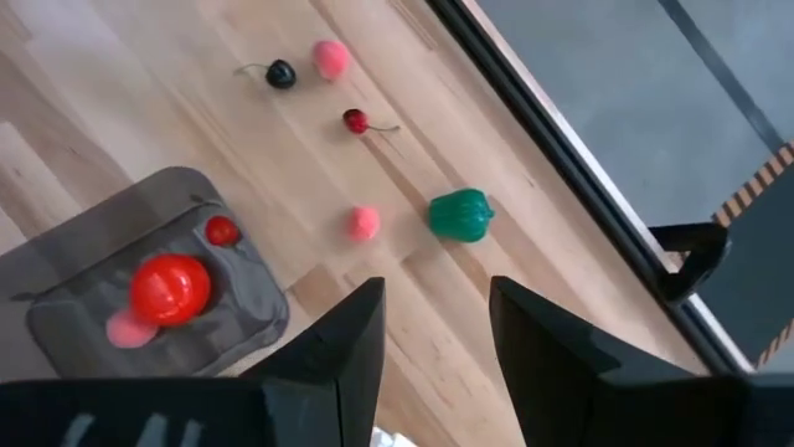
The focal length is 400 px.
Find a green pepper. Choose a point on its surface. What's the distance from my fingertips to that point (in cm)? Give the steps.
Where the fingertips would meet: at (444, 293), depth ≈ 10.9 cm
Green pepper: at (462, 214), depth ≈ 34.6 cm
Forward = object depth - fingertip depth = 34.6 - 10.9 = 23.7 cm
Right of the fingertips ≈ 3.8 cm
Down from the fingertips ≈ -2.8 cm
Distance = sqrt(forward^2 + right^2 + down^2) = sqrt(23.7^2 + 3.8^2 + (-2.8)^2) = 24.2 cm
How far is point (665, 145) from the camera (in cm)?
145.2
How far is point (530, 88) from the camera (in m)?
0.397
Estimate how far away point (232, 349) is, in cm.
33.8
